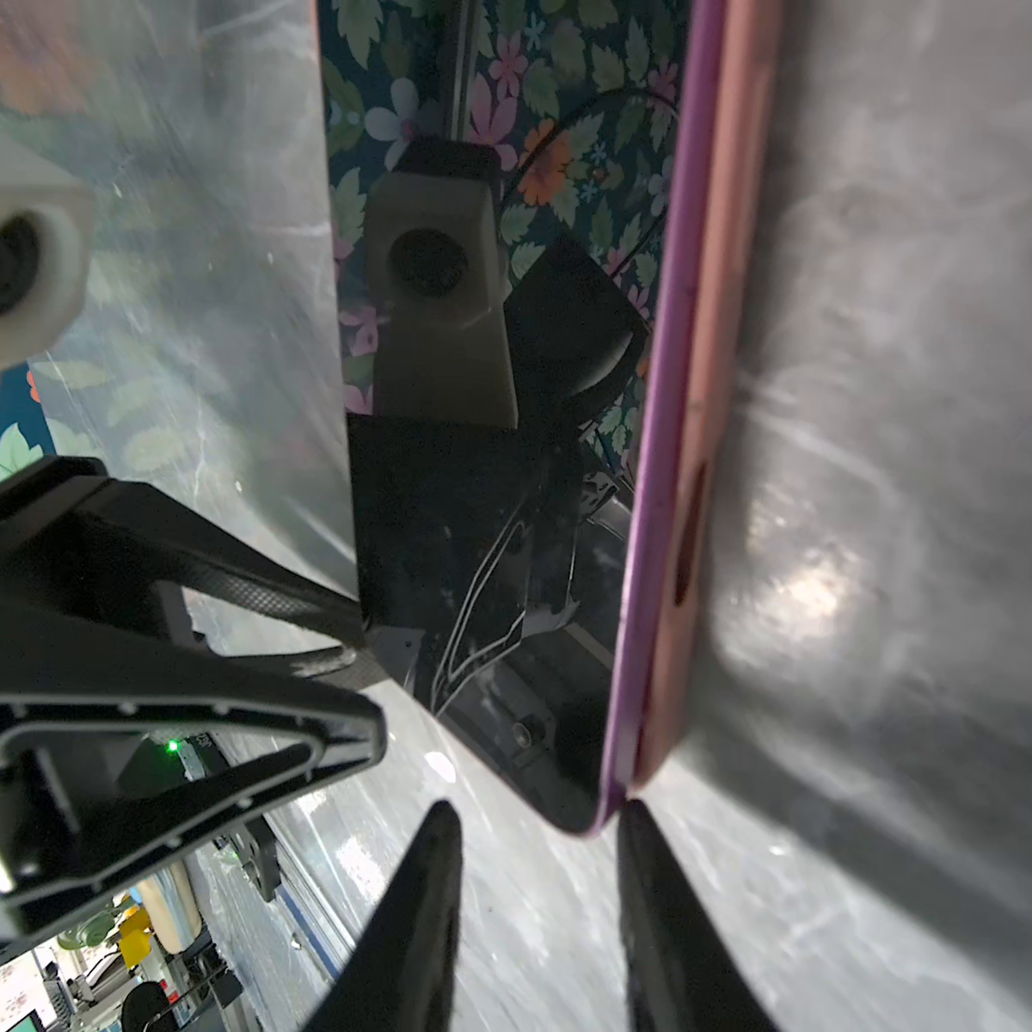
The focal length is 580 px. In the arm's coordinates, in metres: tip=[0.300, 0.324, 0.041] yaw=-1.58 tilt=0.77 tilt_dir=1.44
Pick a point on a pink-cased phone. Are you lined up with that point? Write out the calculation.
Pink-cased phone: pixel (662, 715)
Where the gripper would land if lowered straight down: (583, 769)
Error right in the picture ≈ 0.011 m
Error up in the picture ≈ 0.015 m
Picture right, in the arm's axes = (cos(yaw), sin(yaw)) = (cos(-1.58), sin(-1.58)) = (-0.009, -1.000)
Picture up, in the arm's axes = (-sin(yaw), cos(yaw)) = (1.000, -0.009)
Move = error right × picture right + error up × picture up = 0.011 × (-0.009, -1.000) + 0.015 × (1.000, -0.009) = (0.015, -0.011) m
Goal = tip + move = (0.300, 0.324) + (0.015, -0.011) = (0.315, 0.313) m
Distance to move = √(0.015² + (-0.011)²) = 0.019 m
Lined up (within 0.02 m)? 0.019 < 0.02, so yes
